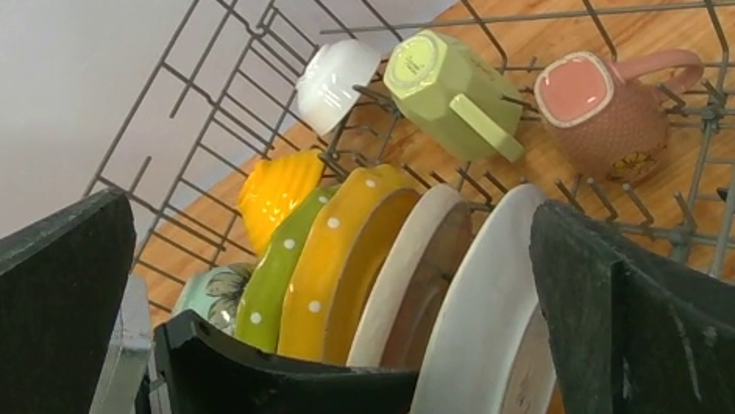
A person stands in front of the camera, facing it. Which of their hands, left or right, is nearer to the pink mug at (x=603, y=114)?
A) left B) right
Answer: A) left
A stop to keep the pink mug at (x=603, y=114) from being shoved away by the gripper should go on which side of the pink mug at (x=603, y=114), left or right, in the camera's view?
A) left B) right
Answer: B) right
